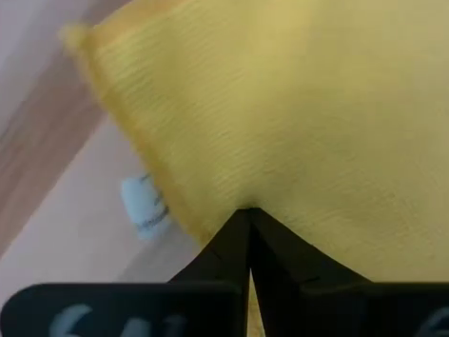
Query: so where's the white tag relative to the camera? x, y, z please, in centimeters, axes x forward, y right, z up.
Result: [11.1, -2.7, -1.0]
